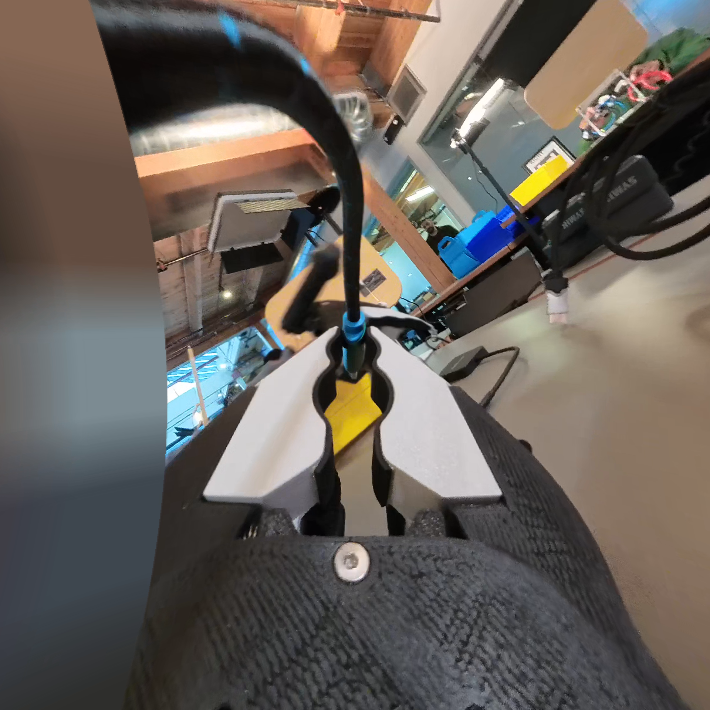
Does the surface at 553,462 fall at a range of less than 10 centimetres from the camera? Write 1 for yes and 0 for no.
0
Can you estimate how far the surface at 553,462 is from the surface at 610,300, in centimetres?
22.2 centimetres
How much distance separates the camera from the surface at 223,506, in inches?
2.5 inches
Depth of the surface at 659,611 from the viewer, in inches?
3.5 inches
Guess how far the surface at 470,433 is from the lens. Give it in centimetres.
7.9 centimetres
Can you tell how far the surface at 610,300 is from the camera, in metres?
0.294 metres
